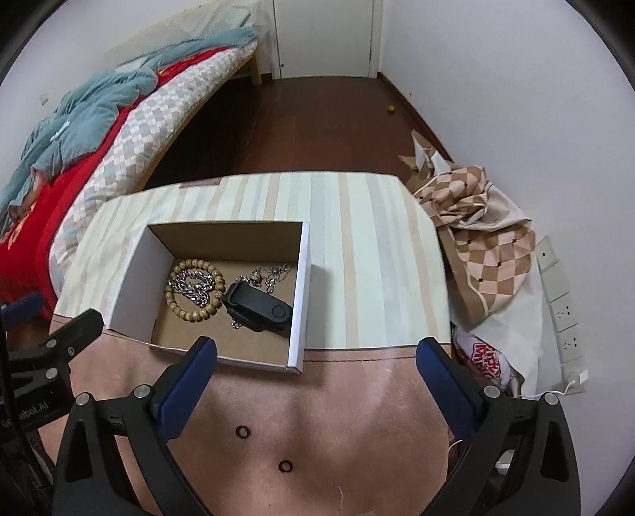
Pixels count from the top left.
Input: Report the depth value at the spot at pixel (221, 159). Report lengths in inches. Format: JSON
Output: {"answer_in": 42}
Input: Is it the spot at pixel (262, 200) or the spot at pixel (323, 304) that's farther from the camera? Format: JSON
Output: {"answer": "spot at pixel (262, 200)"}
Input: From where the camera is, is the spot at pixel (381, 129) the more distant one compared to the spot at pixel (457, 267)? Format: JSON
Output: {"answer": true}
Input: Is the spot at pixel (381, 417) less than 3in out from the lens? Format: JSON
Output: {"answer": false}
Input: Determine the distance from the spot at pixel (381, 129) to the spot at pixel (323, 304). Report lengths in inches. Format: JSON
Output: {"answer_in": 50}
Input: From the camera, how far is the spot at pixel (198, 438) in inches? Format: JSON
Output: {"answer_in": 7}
